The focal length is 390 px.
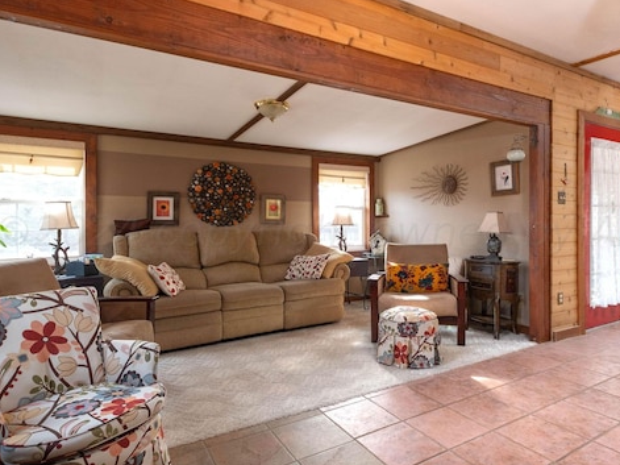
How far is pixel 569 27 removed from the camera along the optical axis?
9.25 feet

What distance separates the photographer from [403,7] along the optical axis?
2.56 m

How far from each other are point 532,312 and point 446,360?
107 centimetres

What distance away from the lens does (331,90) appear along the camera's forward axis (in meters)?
3.33

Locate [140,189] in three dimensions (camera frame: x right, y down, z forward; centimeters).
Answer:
(-198, -51, 468)

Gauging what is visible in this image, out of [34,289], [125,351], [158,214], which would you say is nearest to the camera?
[125,351]

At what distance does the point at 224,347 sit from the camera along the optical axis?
366 cm

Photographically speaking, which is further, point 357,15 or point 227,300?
point 227,300

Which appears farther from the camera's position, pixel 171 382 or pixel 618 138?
pixel 618 138

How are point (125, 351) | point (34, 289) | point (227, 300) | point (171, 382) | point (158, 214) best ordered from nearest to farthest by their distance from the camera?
1. point (125, 351)
2. point (34, 289)
3. point (171, 382)
4. point (227, 300)
5. point (158, 214)

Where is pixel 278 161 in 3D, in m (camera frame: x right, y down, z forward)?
(-0.43, -1.00, 5.46)

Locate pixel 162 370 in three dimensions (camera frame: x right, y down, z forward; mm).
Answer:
(-1135, 1075, 3079)

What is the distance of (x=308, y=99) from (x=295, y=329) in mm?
2355

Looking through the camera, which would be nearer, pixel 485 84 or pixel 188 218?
pixel 485 84

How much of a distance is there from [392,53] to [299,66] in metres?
0.73

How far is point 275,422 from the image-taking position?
2226 mm

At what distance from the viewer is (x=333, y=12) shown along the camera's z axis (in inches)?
92.0

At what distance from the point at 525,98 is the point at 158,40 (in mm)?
2949

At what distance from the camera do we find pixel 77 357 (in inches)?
70.1

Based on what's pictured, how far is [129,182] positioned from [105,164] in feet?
0.99

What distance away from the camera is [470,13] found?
2675 mm

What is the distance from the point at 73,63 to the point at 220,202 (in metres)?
2.44

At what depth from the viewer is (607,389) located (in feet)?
8.08
